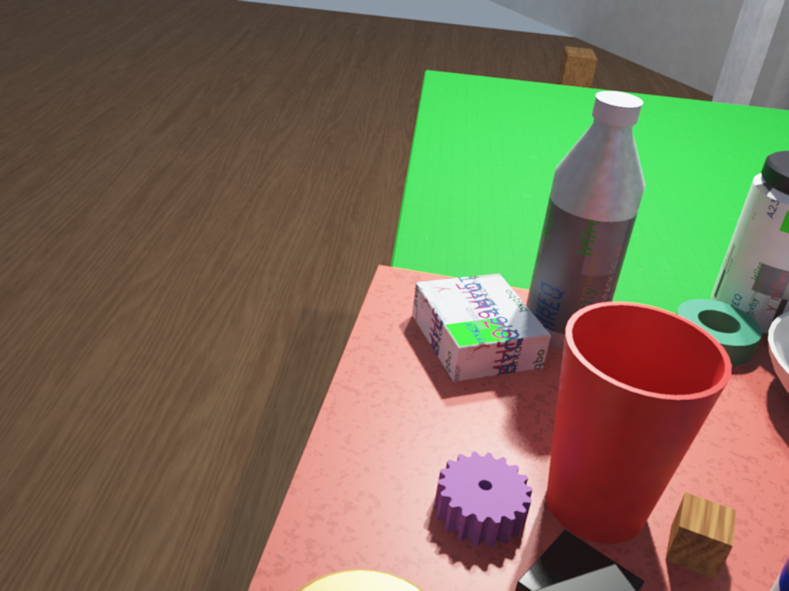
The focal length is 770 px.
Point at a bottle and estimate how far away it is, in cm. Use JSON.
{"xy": [589, 217], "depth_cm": 51.1}
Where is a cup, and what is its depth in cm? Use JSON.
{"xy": [625, 424], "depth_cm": 36.5}
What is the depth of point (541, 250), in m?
0.553
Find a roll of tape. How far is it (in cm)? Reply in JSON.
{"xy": [725, 322], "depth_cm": 60.2}
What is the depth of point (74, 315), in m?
1.836
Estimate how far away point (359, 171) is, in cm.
269.1
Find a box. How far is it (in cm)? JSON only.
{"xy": [479, 327], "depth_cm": 53.3}
